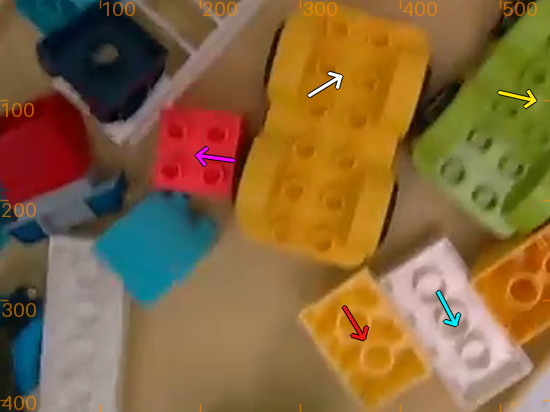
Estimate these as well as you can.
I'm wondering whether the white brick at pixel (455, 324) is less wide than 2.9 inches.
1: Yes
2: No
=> 1
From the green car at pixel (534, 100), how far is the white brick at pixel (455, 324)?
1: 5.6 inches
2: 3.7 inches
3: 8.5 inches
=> 2
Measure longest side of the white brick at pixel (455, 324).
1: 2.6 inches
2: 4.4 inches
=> 1
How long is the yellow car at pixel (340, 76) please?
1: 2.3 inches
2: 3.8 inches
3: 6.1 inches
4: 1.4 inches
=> 2
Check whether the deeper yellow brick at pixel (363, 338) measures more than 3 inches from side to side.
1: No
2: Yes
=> 1
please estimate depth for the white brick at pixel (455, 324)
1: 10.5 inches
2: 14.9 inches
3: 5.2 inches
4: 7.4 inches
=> 1
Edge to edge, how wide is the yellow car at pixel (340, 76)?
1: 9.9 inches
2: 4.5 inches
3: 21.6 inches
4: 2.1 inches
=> 4
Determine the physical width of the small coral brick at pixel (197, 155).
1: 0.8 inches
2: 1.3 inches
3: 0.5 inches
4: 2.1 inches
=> 2
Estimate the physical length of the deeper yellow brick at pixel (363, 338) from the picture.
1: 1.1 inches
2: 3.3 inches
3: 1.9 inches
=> 3
